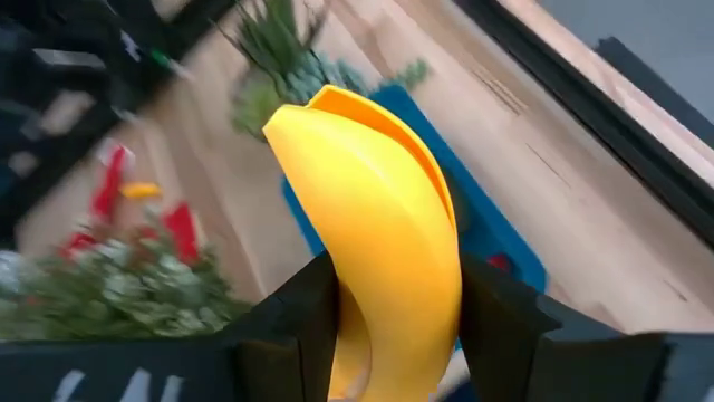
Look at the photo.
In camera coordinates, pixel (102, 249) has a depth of 211 millimetres.
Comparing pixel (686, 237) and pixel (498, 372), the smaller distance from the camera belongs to pixel (498, 372).
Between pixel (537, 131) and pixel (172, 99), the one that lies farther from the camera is pixel (172, 99).
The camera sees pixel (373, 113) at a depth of 91 millimetres.
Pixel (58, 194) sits 574 millimetres from the camera.
